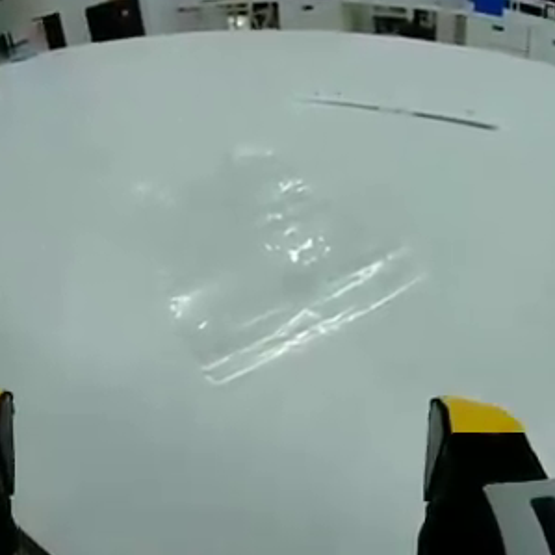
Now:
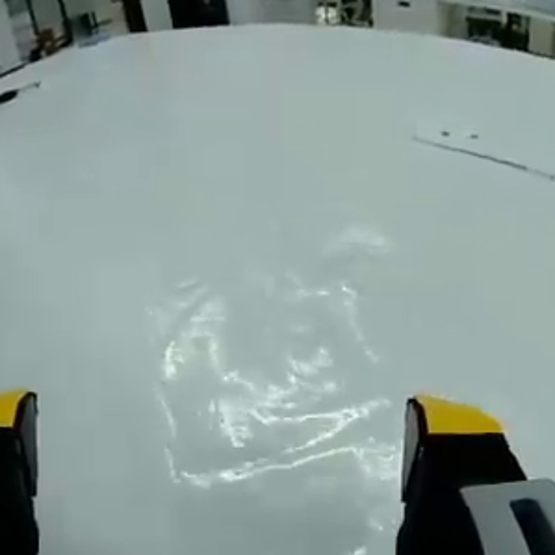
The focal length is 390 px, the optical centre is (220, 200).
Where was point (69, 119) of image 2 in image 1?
[25, 114]
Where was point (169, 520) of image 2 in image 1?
[156, 293]
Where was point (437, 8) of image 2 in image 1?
[341, 9]
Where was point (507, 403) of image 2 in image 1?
[358, 216]
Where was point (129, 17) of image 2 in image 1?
[49, 35]
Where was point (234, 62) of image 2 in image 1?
[156, 63]
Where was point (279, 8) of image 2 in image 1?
[192, 19]
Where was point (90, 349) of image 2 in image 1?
[85, 227]
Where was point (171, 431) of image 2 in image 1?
[148, 251]
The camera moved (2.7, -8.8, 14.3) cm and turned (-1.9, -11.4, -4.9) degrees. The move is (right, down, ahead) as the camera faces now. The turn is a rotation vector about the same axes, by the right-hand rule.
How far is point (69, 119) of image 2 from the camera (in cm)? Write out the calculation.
In image 1: (25, 114)
Lens distortion: too large to triangulate
Depth by eye ≈ 62.4 cm
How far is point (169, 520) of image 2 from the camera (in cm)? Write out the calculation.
In image 1: (156, 293)
Lens distortion: too large to triangulate
Depth by eye ≈ 13.0 cm
